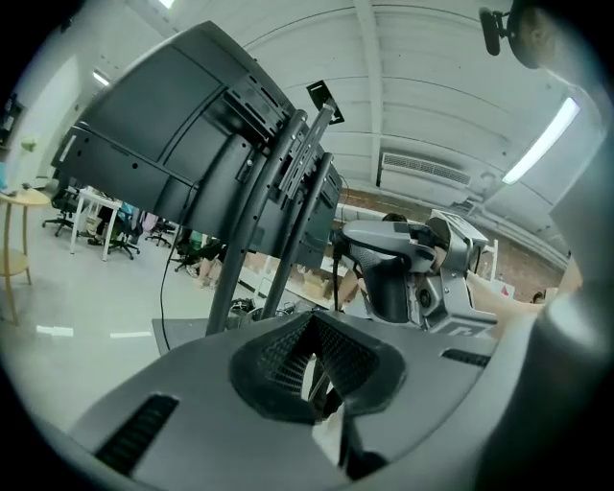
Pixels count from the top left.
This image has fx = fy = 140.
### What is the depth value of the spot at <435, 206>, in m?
1.964 m, roughly.

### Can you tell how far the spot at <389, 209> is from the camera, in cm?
Approximately 230.8 cm.

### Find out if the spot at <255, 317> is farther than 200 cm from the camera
no

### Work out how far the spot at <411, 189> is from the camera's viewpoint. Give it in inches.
Somewhere near 76.8 in.

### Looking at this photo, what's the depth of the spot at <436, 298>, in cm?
Maybe 10.4 cm.

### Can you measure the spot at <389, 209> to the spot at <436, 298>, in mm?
Roughly 2621 mm in a straight line.

